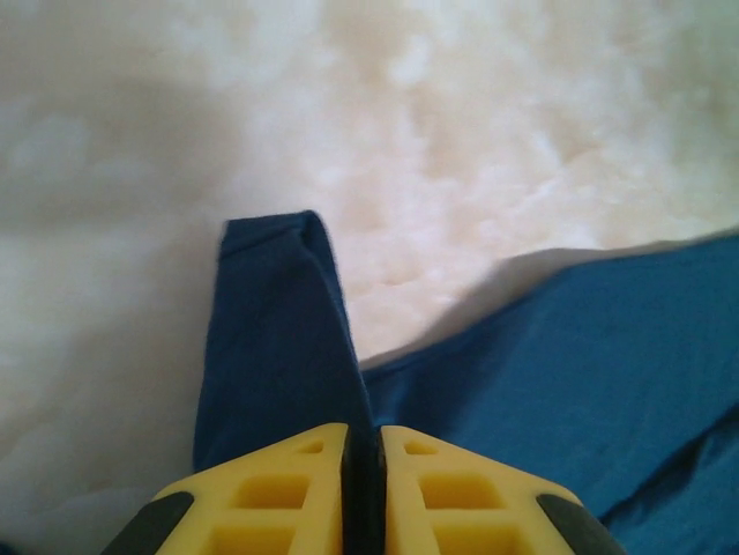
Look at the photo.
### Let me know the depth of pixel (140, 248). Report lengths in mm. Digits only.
145

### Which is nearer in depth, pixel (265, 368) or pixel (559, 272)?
pixel (265, 368)

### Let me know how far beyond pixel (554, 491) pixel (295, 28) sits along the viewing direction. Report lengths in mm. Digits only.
97

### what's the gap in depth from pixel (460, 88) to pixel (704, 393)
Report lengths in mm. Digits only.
132

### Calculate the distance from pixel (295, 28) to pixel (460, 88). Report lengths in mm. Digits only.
78

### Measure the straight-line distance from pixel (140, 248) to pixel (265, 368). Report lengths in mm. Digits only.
56

